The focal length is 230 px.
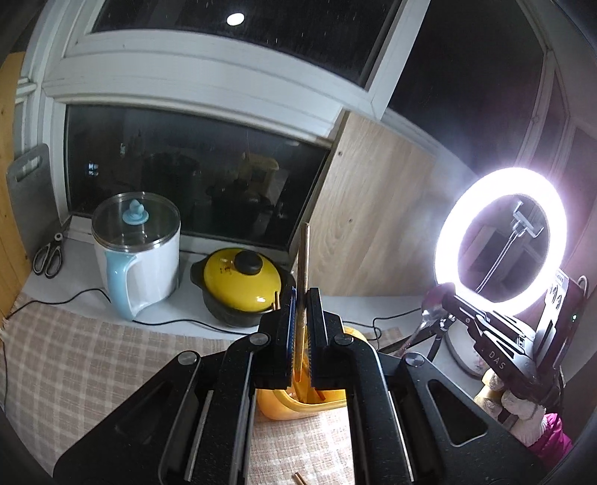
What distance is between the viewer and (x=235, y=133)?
0.41m

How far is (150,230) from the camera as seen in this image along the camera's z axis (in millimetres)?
303

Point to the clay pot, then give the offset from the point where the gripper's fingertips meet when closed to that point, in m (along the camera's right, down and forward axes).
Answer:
(241, 285), offset (-0.095, 0.047, 0.231)

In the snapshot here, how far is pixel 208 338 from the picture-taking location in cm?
34.9

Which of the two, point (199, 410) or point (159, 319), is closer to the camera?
point (199, 410)

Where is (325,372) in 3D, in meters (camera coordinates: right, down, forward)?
(0.008, 0.044, 0.065)

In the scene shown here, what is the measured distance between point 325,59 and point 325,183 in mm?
243

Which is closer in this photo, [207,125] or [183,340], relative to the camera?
[183,340]

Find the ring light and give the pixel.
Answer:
(500,243)

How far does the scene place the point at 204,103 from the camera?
1.012 ft

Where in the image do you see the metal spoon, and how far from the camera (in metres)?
(429, 313), 0.214 metres

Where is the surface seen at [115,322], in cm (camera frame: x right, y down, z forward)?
(-31.8, 14.9, 28.2)

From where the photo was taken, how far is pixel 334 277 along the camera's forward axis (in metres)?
0.54

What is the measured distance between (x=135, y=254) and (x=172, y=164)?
23.0cm

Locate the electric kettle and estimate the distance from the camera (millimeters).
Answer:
(144,261), 281 millimeters

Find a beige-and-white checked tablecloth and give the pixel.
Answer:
(93, 358)

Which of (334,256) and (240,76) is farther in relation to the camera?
(334,256)

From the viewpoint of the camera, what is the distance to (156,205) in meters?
0.35

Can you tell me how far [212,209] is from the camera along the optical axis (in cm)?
49.9

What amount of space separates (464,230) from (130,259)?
46.4 cm

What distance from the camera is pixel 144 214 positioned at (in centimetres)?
32.2

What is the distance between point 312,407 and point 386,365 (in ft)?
0.61
